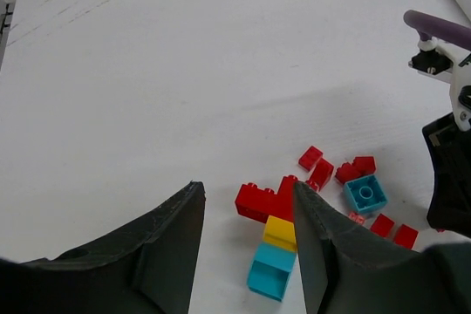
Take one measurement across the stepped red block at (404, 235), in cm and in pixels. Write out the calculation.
Real span ≈ 1.8 cm
Opposite edges: (396, 232), (415, 240)
Span in the image = √((415 − 396)² + (240 − 232)²) = 21 px
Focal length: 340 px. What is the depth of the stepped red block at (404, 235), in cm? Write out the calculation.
Distance = focal length × real span / span in the image = 340 × 1.8 / 21 = 29.1 cm
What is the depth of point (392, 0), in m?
0.50
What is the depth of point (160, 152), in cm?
39.1
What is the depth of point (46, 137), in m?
0.41
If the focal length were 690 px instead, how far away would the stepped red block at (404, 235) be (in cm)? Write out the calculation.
Distance = focal length × real span / span in the image = 690 × 1.8 / 21 = 59.1 cm
